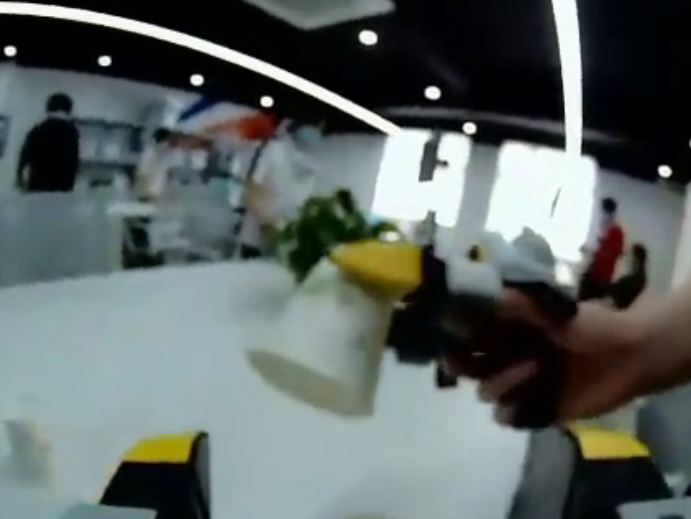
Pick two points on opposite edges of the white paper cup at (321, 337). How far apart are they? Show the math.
True size ≈ 6.2 cm
Edge pixels: (282, 311), (378, 375)
Apparent size = √((378 − 282)² + (375 − 311)²) = 115 px
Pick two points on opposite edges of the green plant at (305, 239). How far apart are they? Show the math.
True size ≈ 25.8 cm
Edge pixels: (276, 254), (361, 212)
Apparent size = √((361 − 276)² + (254 − 212)²) = 95 px
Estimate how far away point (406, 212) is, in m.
5.613
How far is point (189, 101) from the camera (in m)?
4.098
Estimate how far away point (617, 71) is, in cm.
231.1
